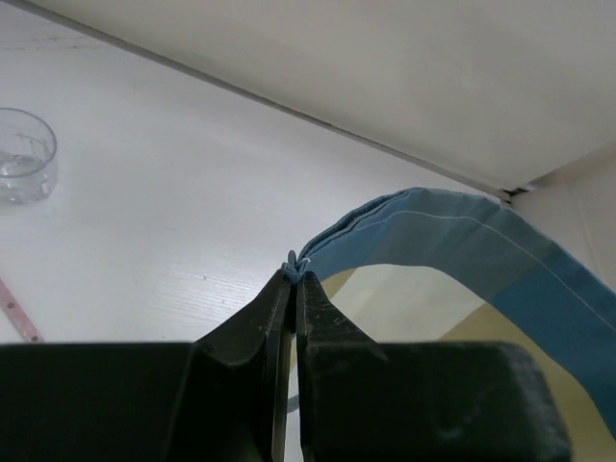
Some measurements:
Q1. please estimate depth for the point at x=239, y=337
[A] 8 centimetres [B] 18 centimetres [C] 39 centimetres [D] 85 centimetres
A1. A

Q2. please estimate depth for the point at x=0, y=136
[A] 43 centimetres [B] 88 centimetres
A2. A

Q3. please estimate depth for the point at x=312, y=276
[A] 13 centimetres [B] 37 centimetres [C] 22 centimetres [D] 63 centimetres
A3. A

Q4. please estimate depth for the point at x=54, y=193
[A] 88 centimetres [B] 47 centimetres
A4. B

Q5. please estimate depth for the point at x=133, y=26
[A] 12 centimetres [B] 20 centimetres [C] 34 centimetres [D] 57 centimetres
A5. D

